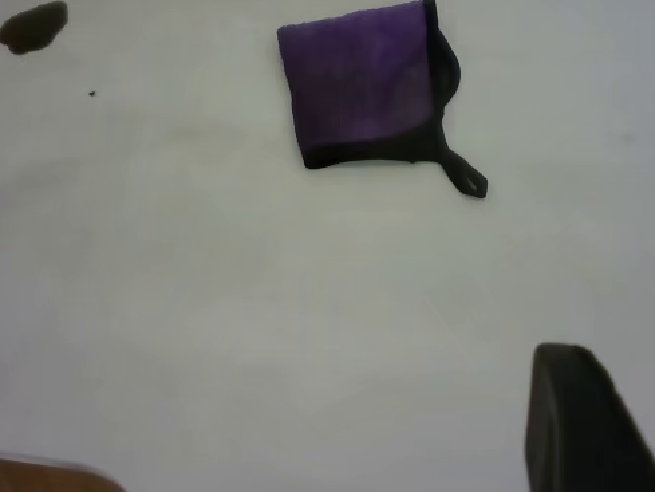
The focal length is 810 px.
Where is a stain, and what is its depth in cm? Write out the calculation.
Position in the image: (31, 30)
Opposite edges: (2, 42), (68, 16)
Size in pixels = sqrt((68 - 2)**2 + (42 - 16)**2) = 71 px
Actual size ~ 5.0 cm
Distance = focal length * actual size / size in pixels = 810 * 5.0 / 71 = 57.0 cm
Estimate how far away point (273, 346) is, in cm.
48.5
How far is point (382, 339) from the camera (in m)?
0.49
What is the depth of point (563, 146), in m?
0.56
